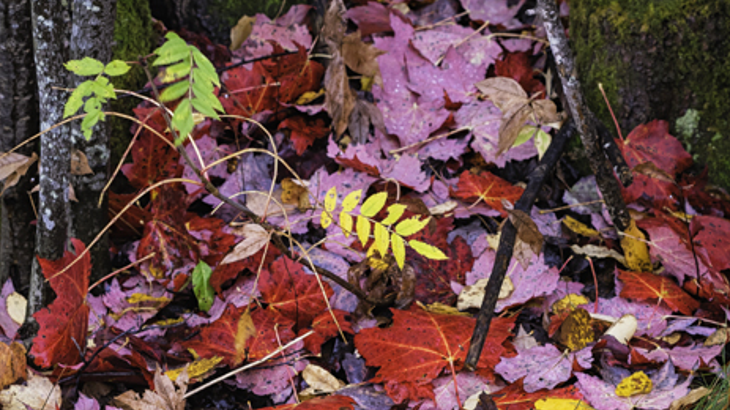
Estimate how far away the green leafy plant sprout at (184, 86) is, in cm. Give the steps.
Edge pixels: (167, 34), (205, 118)
Real span ≈ 14.2 cm
Apparent span = √((205 - 167)² + (118 - 34)²) = 92 px
Focal length ≈ 1480 px
Distance from the camera = focal length · real span / apparent span = 1480 · 14.2 / 92 = 228.4 cm
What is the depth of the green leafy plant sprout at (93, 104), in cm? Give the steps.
Edge pixels: (125, 60), (84, 139)
Real span ≈ 13.3 cm
Apparent span = √((125 - 84)² + (139 - 60)²) = 89 px
Distance from the camera = focal length · real span / apparent span = 1480 · 13.3 / 89 = 221.2 cm
